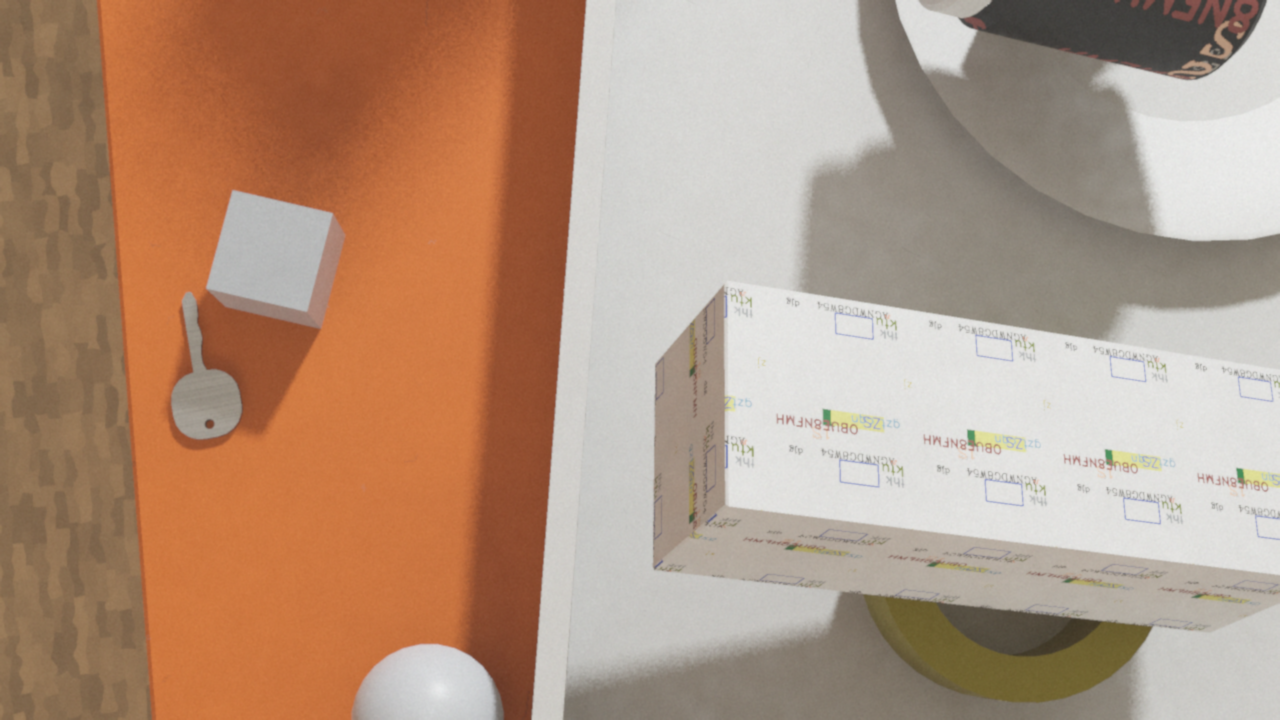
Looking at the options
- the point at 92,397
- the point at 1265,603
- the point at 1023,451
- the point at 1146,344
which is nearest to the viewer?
the point at 1023,451

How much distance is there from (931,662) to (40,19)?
0.988 m

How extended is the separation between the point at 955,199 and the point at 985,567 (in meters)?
0.201

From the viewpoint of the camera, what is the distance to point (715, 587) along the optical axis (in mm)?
731

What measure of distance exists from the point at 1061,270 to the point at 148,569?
1.259 ft

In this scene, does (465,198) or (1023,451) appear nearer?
(1023,451)

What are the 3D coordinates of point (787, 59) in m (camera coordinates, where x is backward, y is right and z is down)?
(-0.764, 0.061, -0.124)

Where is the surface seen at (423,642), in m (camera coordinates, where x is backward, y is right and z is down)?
(-0.727, -0.085, 0.111)

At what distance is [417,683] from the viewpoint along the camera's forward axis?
673 mm

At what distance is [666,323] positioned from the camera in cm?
74.6

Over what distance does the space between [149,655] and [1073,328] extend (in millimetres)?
389

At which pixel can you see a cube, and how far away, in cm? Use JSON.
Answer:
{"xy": [276, 259], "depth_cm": 70.8}

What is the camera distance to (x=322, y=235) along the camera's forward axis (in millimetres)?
710

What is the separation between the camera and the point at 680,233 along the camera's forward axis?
2.466ft

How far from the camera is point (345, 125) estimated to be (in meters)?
0.757

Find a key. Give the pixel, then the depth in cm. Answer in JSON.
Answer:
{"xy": [204, 389], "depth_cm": 73.5}

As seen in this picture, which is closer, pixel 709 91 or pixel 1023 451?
pixel 1023 451

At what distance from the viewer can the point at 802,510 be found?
22.18 inches

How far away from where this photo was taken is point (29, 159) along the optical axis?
1390 millimetres
